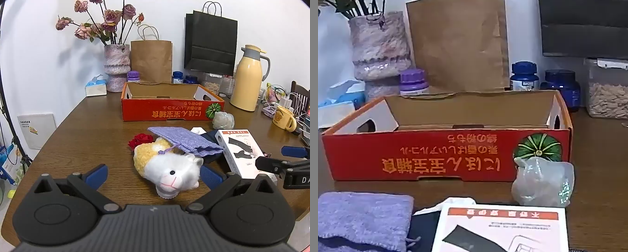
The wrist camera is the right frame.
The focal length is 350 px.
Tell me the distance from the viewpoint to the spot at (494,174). Roughly 41.8 centimetres.
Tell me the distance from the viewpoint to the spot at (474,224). Roughly 24.1 centimetres.
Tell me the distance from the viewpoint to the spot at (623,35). Roughly 60.2 centimetres.
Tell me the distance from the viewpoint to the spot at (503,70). Roughly 73.2 centimetres.
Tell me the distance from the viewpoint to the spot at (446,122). Roughly 64.5 centimetres.
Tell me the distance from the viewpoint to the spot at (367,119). Roughly 56.7 centimetres.
